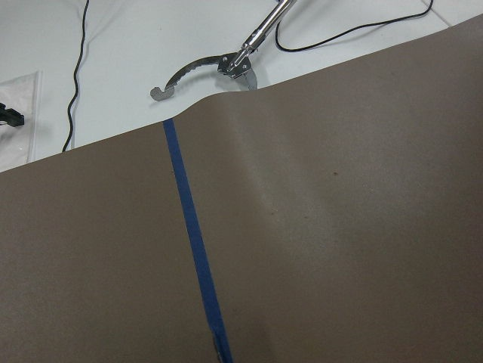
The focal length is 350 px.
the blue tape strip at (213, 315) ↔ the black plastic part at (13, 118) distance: 44.5 cm
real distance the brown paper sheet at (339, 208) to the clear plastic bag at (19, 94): 55.0 cm
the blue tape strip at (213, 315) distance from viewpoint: 23.8 cm
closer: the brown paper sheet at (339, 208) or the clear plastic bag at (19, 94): the brown paper sheet
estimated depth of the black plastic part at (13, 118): 50.1 cm
